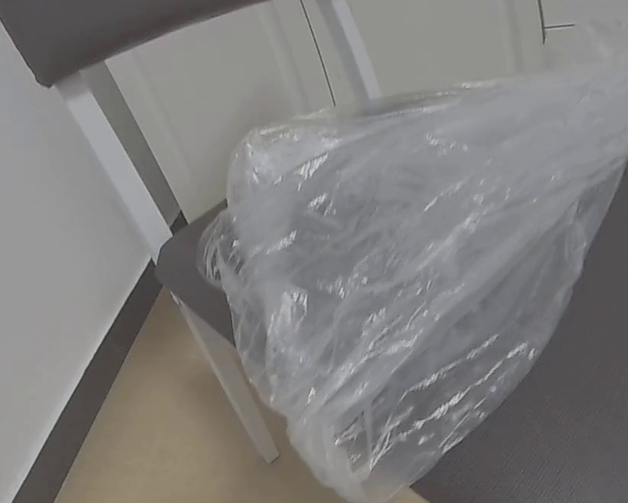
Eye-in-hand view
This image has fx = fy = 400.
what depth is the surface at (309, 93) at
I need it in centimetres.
That's 74.5 cm.
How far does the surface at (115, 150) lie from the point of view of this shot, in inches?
12.4 in, roughly.
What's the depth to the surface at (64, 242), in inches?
Close to 30.4 in.
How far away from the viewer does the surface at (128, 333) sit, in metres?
About 0.920 m from the camera.
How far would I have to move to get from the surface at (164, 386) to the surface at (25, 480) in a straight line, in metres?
Close to 0.354 m.
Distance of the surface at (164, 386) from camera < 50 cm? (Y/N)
N.
